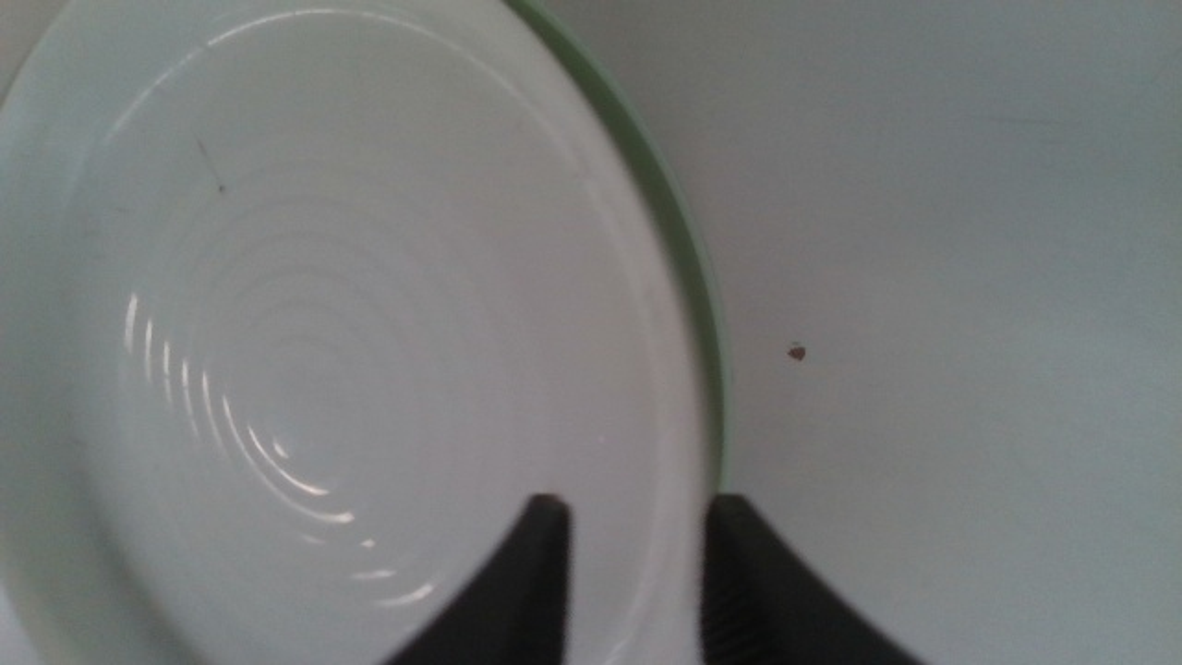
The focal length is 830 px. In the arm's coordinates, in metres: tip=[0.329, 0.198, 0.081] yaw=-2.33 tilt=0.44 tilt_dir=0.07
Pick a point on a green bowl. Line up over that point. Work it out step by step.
Green bowl: at (687, 261)
Where the gripper would land: (723, 459)
Error right in the image ≈ -0.007 m
Error up in the image ≈ 0.043 m
Image right, in the arm's axes = (cos(yaw), sin(yaw)) = (cos(-2.33), sin(-2.33)) = (-0.688, -0.725)
Image up, in the arm's axes = (-sin(yaw), cos(yaw)) = (0.725, -0.688)
Move = error right * image right + error up * image up = -0.007 * (-0.688, -0.725) + 0.043 * (0.725, -0.688) = (0.036, -0.025) m
New position = tip + move = (0.329, 0.198) + (0.036, -0.025) = (0.365, 0.173) m
Distance to move = sqrt(0.036^2 + (-0.025)^2) = 0.044 m
Lined up before the move (within 0.02 m)? 0.044 >= 0.02, so no
